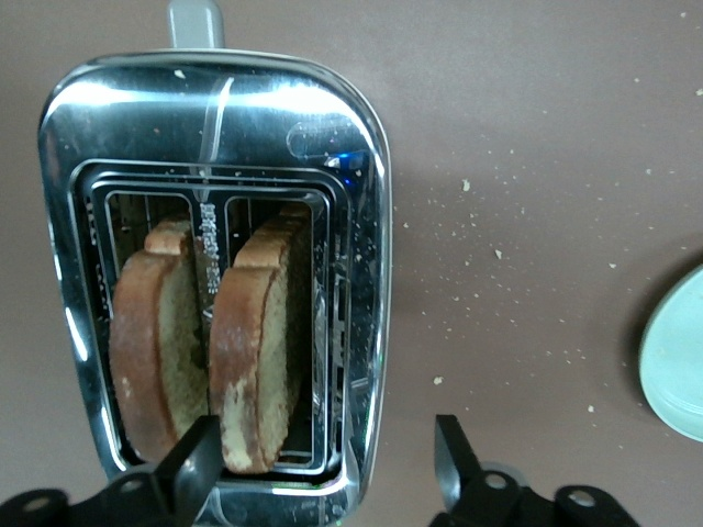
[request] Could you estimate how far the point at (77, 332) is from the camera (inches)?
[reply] 7.8 inches
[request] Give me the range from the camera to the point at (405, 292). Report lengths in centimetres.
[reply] 37.9 centimetres
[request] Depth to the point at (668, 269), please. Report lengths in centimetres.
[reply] 36.0 centimetres
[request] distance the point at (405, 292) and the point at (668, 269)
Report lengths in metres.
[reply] 0.224 metres
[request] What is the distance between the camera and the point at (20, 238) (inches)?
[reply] 15.0 inches
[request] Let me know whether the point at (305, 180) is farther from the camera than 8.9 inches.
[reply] No
